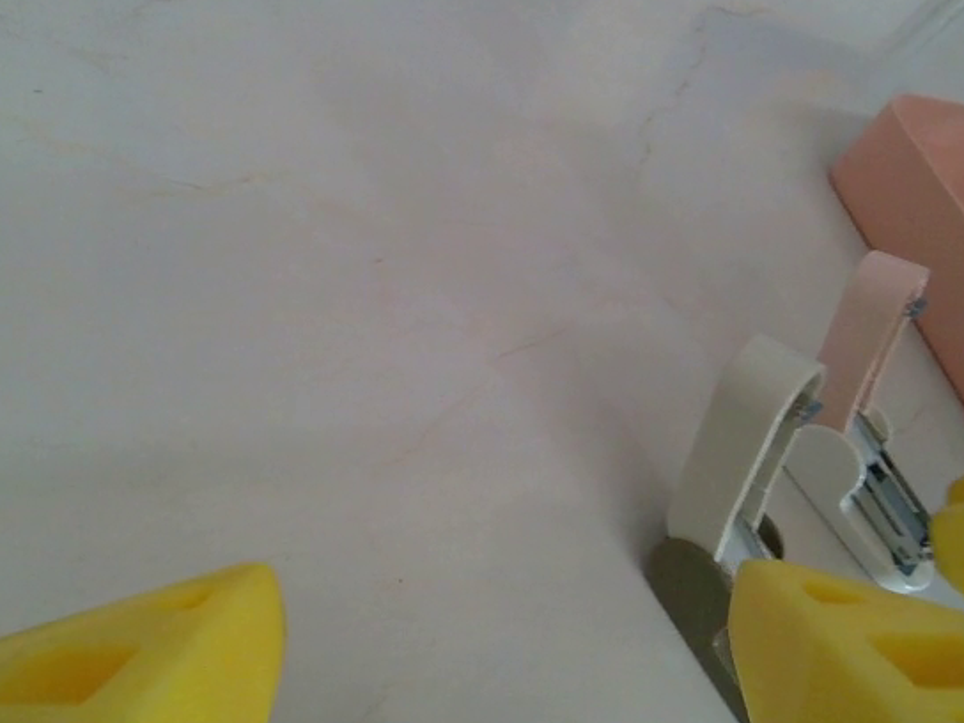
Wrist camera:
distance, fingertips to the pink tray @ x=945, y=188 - 29.2 cm
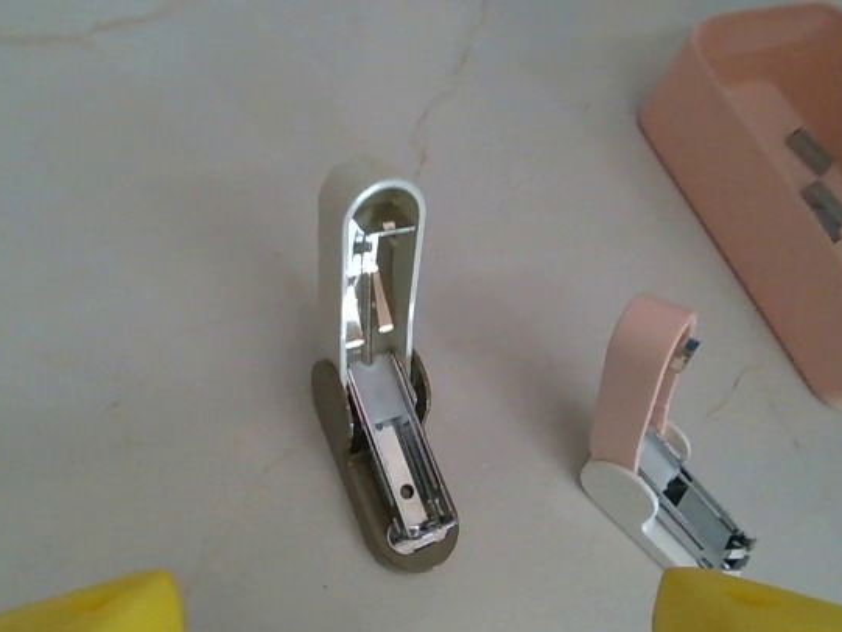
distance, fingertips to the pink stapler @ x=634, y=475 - 11.3 cm
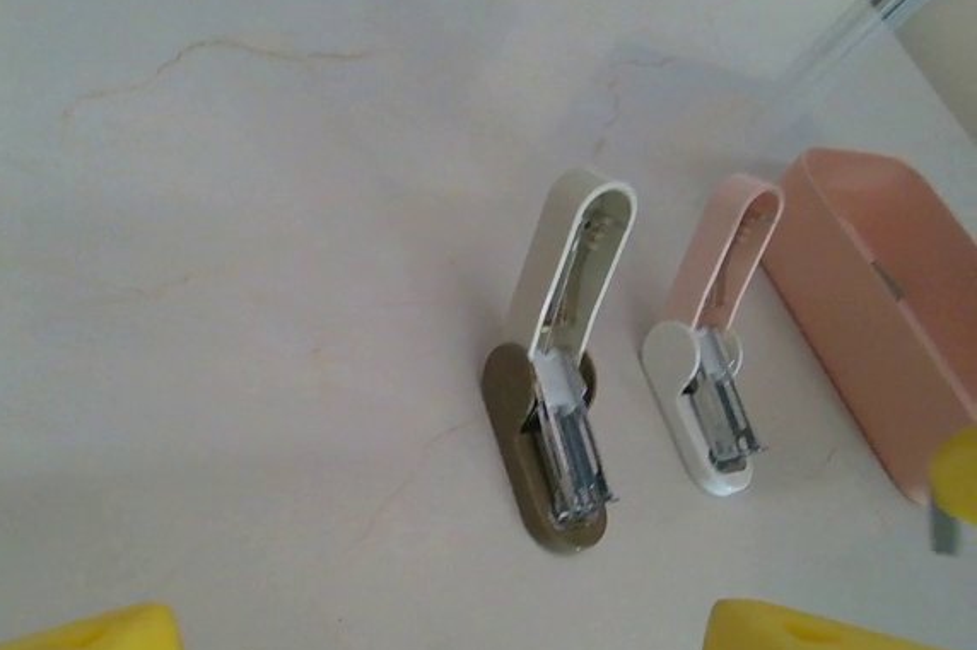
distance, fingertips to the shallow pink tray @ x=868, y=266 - 28.7 cm
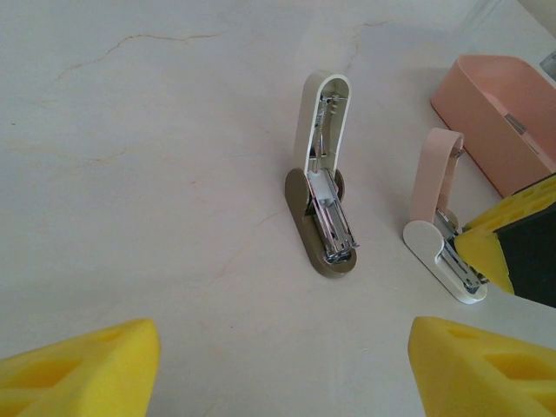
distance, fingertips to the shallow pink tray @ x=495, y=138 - 27.4 cm
